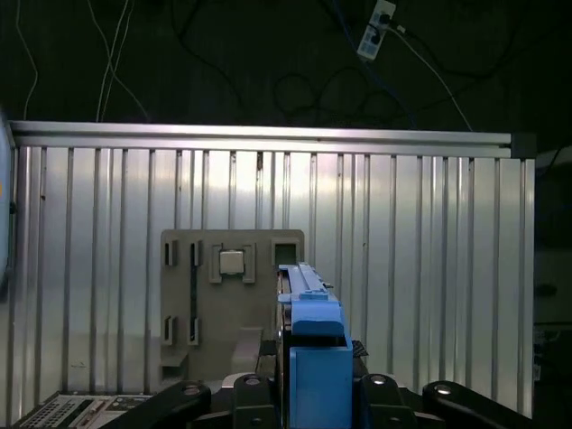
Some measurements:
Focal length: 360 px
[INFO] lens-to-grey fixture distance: 51.2 cm
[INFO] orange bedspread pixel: not found
